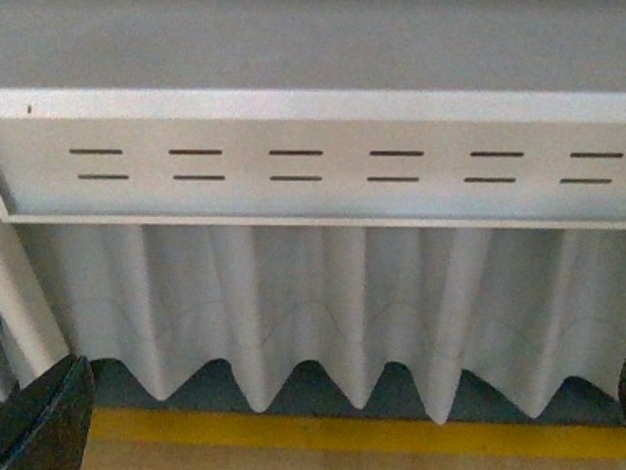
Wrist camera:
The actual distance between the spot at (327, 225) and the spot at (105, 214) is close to twenty-two centimetres.
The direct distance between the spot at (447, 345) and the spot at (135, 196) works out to thirty-seven centimetres.
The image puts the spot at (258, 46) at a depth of thirty-nine centimetres.
